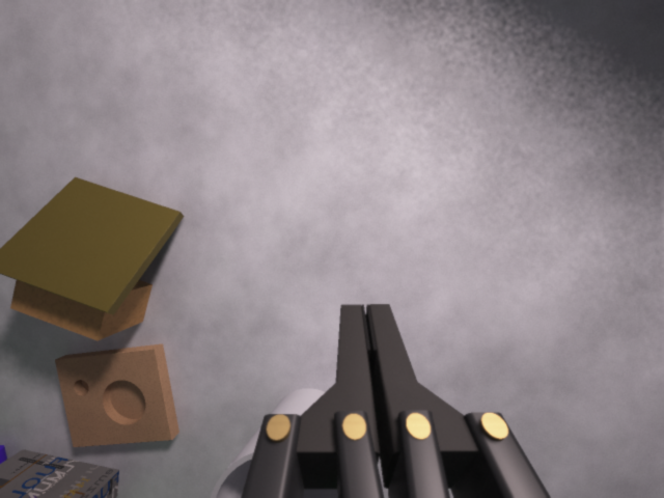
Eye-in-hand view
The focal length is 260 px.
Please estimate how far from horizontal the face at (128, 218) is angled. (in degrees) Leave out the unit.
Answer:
32
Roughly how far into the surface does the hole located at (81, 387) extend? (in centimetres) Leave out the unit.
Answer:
0.7
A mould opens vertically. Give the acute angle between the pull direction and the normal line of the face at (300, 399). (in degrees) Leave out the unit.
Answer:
80
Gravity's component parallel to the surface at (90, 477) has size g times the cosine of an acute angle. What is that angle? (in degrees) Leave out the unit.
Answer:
0
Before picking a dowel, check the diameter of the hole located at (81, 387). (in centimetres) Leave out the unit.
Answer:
1.4
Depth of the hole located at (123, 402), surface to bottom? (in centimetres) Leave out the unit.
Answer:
0.7
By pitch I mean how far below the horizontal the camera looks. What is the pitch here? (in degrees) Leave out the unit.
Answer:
84
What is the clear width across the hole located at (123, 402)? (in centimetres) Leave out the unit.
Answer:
4.0
